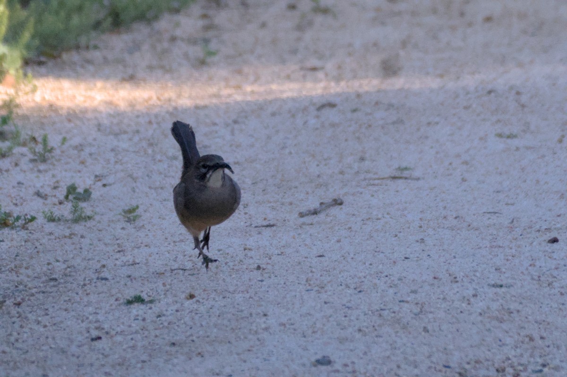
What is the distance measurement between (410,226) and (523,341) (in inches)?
138

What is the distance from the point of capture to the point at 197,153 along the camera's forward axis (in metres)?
10.7

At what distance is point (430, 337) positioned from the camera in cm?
714

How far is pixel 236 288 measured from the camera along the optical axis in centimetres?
873

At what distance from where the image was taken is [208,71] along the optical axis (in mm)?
18703

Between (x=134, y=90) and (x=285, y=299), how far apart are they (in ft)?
30.0

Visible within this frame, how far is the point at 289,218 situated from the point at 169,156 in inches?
110

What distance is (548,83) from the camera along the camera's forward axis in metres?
16.1

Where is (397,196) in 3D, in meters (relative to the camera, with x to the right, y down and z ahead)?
(0.89, 0.07, 11.79)

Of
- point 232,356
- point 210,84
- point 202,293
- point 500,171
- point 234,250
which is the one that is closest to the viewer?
point 232,356

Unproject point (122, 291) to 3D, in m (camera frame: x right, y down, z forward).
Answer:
(-0.93, 0.60, 8.70)

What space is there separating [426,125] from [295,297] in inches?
259

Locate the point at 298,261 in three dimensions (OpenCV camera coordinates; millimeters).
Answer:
(93, 459, 9422)

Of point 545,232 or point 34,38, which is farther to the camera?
point 34,38

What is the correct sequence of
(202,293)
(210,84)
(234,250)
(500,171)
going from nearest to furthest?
(202,293)
(234,250)
(500,171)
(210,84)

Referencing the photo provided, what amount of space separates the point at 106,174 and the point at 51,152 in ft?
2.49

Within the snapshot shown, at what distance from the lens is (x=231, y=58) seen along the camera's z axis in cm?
1972

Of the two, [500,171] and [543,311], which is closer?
[543,311]

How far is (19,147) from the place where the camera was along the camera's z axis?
1354 cm

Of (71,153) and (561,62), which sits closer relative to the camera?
(71,153)

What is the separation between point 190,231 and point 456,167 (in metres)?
3.73

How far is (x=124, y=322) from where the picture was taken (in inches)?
308

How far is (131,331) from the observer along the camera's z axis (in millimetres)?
7590
